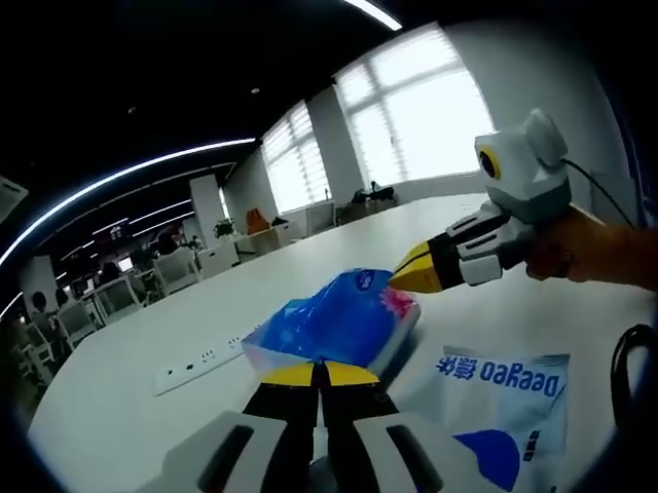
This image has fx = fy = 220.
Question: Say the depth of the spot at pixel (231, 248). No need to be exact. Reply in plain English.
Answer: The spot at pixel (231, 248) sits 3.0 metres from the camera.

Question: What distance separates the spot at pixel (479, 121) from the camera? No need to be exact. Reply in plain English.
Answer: The distance between the camera and the spot at pixel (479, 121) comes out to 1.3 metres.

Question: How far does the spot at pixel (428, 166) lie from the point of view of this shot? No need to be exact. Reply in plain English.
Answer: The spot at pixel (428, 166) lies at roughly 2.0 metres from the camera.

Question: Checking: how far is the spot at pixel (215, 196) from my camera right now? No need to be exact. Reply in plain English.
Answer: Along the camera's viewing axis, the spot at pixel (215, 196) is 4.8 metres out.

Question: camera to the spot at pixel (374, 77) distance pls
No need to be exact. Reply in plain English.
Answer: In this image, the depth of the spot at pixel (374, 77) is roughly 1.9 metres.

